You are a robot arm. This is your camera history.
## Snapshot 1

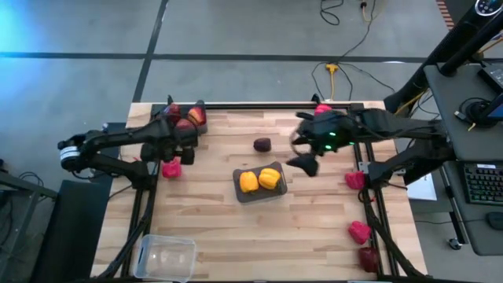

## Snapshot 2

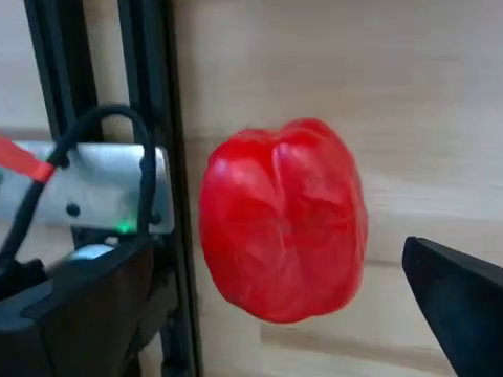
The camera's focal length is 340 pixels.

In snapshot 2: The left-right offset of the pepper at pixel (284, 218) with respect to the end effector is 0.3cm right.
